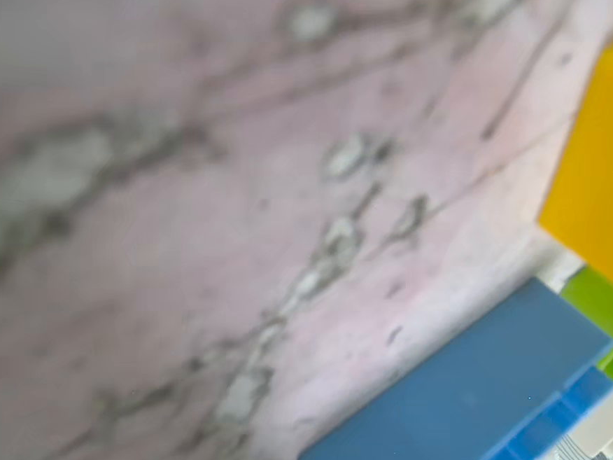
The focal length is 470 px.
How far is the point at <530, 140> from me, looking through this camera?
roughly 6.3 cm

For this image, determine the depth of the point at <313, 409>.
roughly 7.0 cm

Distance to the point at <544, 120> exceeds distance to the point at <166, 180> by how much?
roughly 3.1 cm

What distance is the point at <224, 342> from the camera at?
roughly 4.5 cm

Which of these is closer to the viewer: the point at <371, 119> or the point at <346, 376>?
the point at <371, 119>

